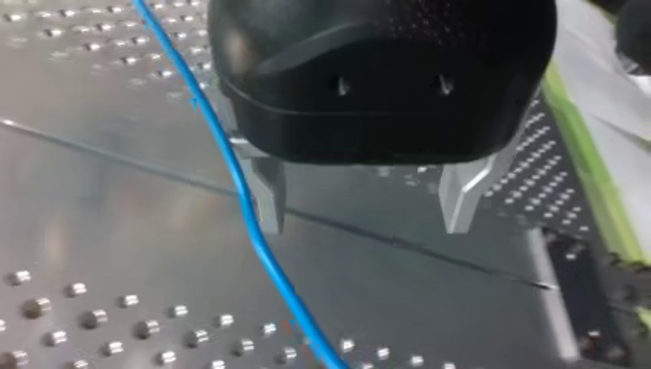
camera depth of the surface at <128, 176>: 22 cm
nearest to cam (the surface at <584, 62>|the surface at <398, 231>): The surface at <398, 231>
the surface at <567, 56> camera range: 63 cm
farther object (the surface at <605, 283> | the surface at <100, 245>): The surface at <605, 283>
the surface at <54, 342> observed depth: 17 cm
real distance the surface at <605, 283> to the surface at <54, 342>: 36 cm
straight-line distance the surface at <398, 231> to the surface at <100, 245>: 16 cm
